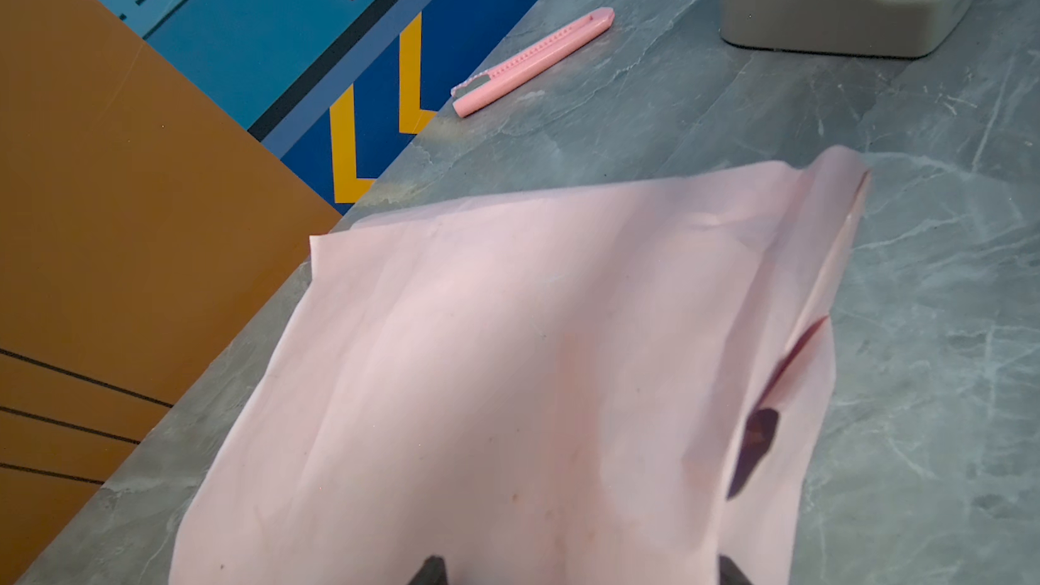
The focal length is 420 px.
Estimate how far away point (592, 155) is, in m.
0.270
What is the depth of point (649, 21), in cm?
31.3
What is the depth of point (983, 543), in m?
0.124
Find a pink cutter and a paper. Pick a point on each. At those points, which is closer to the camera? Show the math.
Pink cutter: at (496, 82), depth ≈ 33.6 cm
Paper: at (529, 356), depth ≈ 12.4 cm
Compare the depths: 12.4 < 33.6
Closer: paper
